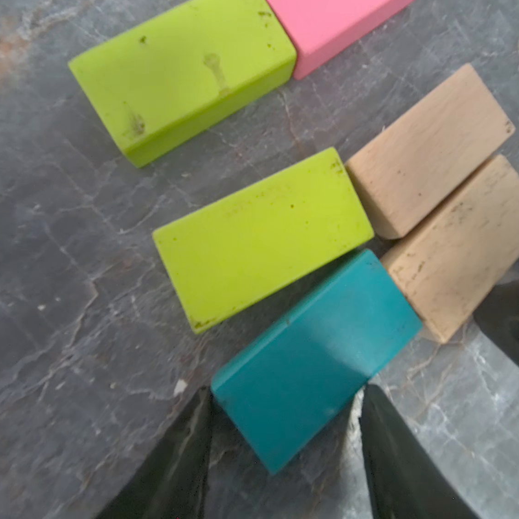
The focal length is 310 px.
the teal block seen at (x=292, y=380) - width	0.030 m
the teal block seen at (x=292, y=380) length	0.059 m
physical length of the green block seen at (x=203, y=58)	0.060 m
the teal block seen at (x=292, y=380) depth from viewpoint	0.086 m
